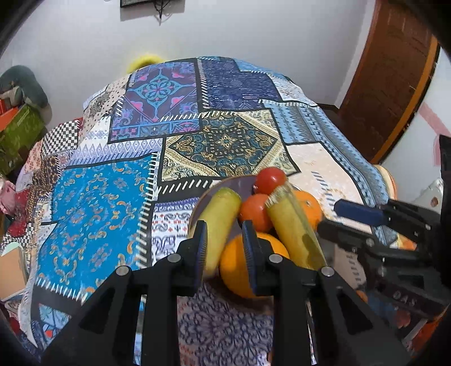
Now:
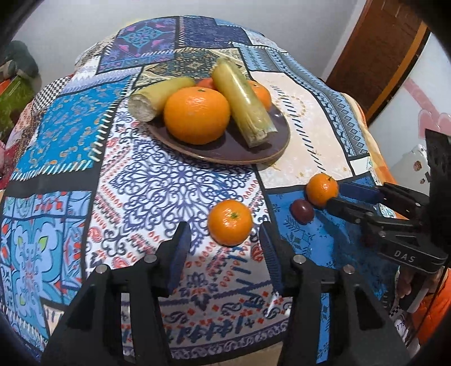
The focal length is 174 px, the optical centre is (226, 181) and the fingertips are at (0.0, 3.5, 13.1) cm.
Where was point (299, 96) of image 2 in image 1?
[341, 189]
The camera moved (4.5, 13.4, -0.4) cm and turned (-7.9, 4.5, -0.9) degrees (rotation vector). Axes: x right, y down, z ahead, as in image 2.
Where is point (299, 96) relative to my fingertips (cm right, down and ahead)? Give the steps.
Match in image 1: (341, 189)
Lens distortion: too large to triangulate
Depth ≈ 26.8 cm
Right of the camera ≈ 13.2 cm
Down from the camera ≈ -15.4 cm
From the fingertips = (right, down, depth) - fingertips = (13.2, -15.4, 26.8) - (0.0, 3.5, 13.1) = (13.2, -18.9, 13.7) cm
Between the fingers? no
